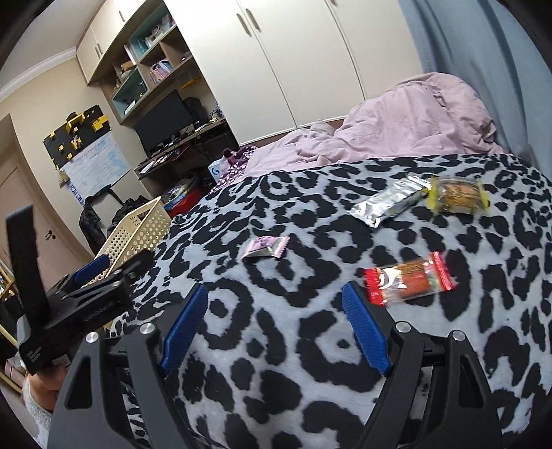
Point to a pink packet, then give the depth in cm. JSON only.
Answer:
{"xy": [265, 247], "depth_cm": 21.2}

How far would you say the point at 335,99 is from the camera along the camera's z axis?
1001 mm

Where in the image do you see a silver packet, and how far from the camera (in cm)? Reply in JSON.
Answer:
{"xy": [388, 200], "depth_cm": 19.3}

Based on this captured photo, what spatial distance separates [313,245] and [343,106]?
1.128 m

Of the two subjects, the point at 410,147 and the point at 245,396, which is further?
the point at 410,147

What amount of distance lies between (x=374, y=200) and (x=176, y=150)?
5.667ft

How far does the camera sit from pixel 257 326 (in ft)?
0.525

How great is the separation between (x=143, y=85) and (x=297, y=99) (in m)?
1.578

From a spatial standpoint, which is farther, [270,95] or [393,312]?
[270,95]

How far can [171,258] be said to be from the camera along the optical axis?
290 millimetres

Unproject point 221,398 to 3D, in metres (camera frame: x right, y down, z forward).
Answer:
(-0.041, 0.129, 0.119)

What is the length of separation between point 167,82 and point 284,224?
81.88 inches

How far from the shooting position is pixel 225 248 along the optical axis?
0.256 meters

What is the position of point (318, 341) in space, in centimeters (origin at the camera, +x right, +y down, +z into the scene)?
(3.1, 8.0, 13.3)

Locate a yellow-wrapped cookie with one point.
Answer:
(457, 197)

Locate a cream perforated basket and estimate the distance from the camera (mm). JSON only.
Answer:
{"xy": [138, 231], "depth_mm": 323}

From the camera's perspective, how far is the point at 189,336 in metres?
0.082

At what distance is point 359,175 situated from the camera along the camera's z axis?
0.875 feet

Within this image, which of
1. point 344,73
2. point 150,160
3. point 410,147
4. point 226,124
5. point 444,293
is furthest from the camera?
point 150,160

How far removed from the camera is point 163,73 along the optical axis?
1319mm

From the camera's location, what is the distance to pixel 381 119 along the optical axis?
632 millimetres

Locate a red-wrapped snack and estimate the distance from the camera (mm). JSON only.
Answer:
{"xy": [411, 278], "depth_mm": 129}
